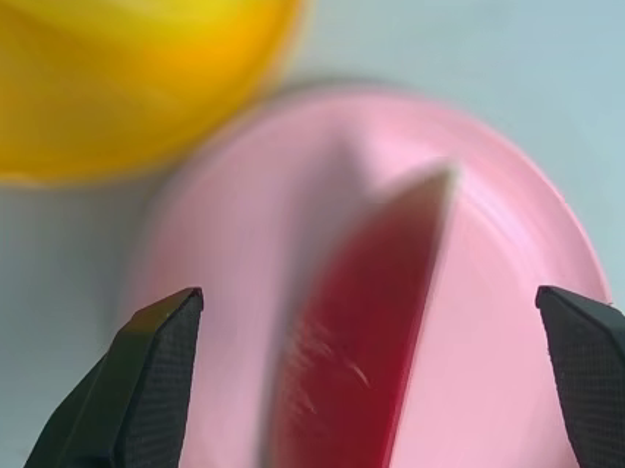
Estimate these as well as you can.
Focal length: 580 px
The point at column 577, row 379 has a depth from the camera of 10.7 cm.
The estimated depth of the point at column 122, row 221 from the camera is 19.1 cm.
With the point at column 258, row 29 set to zero depth, the point at column 600, row 227 sits at 5.9 cm.
Comparing how far the point at column 586, row 433 and the point at column 606, row 186 are from the camera, the nearer is the point at column 586, row 433.
In this image, the depth of the point at column 463, row 144 is roughly 23.5 cm.
